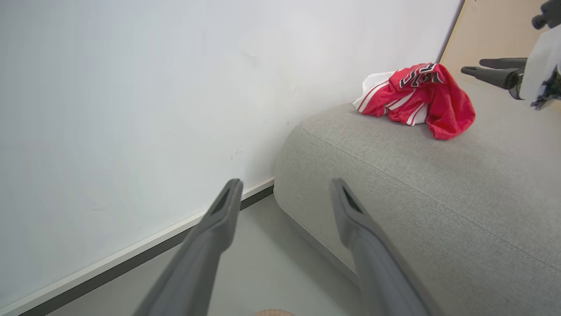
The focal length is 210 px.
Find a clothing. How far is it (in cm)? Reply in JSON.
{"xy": [415, 93], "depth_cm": 42.0}
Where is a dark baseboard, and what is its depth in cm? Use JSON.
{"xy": [84, 288], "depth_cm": 44.3}
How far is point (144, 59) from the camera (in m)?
0.335
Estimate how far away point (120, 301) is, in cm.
44.6
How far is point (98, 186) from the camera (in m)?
0.376
